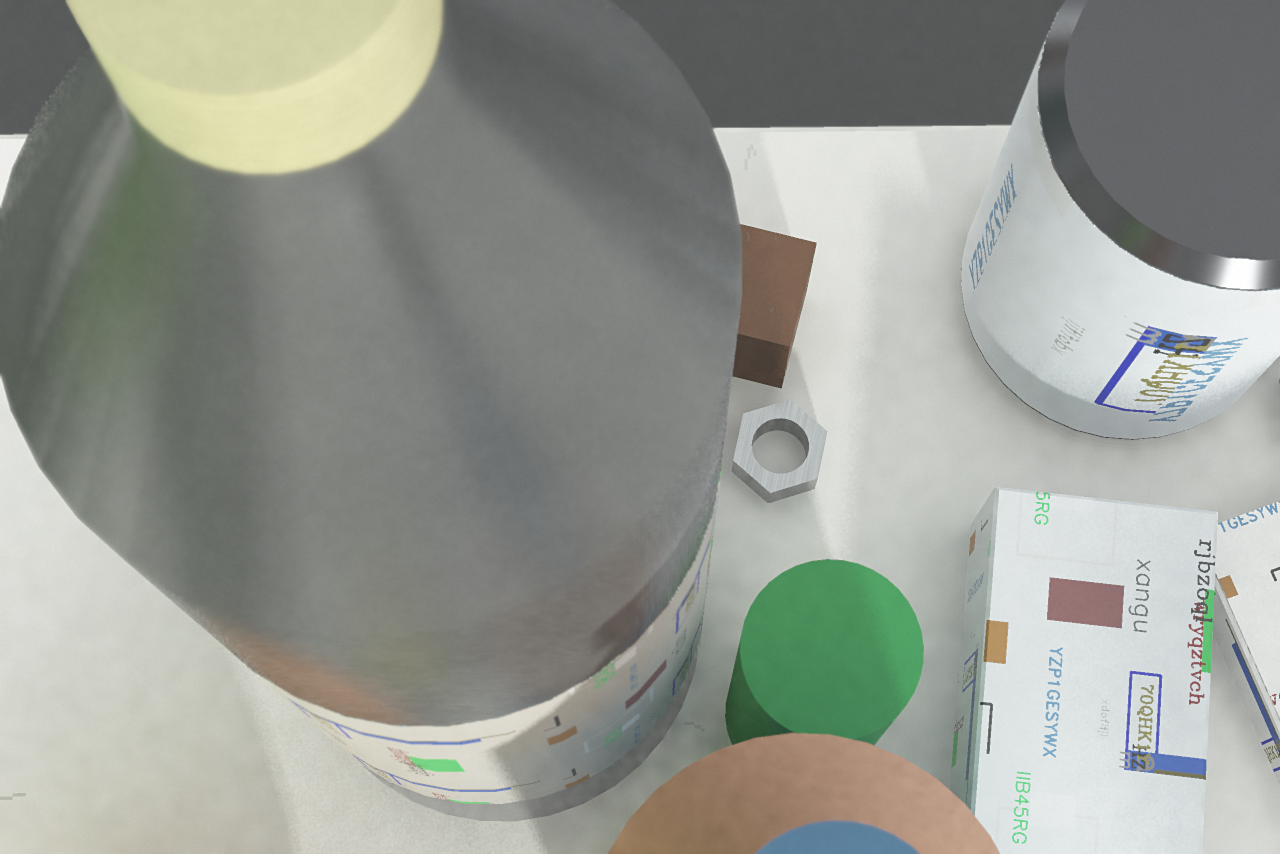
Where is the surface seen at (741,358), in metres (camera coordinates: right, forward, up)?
(0.023, 0.470, 0.015)

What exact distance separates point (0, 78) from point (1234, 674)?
3.074ft

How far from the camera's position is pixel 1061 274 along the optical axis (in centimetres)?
41.0

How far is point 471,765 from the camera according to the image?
35.6 cm

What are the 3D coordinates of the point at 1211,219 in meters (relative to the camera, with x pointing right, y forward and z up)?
(0.102, 0.377, 0.037)

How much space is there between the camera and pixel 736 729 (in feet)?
1.435

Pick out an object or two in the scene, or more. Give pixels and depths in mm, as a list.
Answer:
- nut (791, 424): 474 mm

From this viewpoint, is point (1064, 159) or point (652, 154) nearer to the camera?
point (652, 154)

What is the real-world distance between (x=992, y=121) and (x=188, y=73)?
107.2 cm

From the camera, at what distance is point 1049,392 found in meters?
0.463

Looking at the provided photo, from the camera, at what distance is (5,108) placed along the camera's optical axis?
1.209m

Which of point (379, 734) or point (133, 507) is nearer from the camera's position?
point (133, 507)

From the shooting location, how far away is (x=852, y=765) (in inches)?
12.38

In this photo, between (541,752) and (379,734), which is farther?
(541,752)

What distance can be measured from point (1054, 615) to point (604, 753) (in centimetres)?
10.0

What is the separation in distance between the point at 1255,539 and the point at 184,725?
23.8 cm

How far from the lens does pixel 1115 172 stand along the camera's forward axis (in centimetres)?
38.0

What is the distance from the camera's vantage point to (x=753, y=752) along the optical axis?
0.320m
